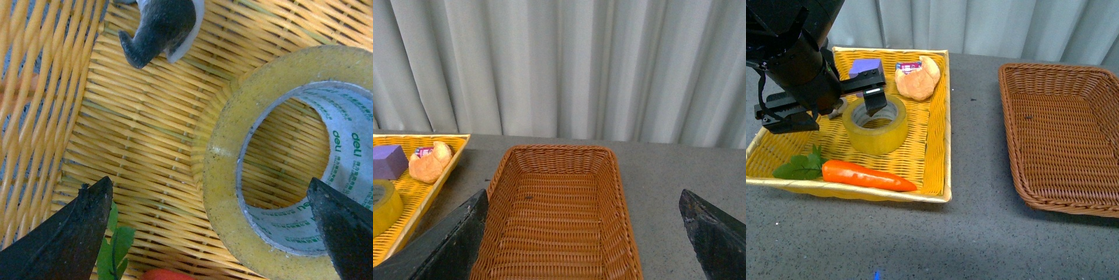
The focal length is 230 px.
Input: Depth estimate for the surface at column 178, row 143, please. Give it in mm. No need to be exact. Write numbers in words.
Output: one hundred forty-five millimetres
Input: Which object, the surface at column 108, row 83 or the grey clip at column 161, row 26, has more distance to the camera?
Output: the surface at column 108, row 83
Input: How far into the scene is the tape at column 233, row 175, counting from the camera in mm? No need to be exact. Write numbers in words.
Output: ninety-eight millimetres
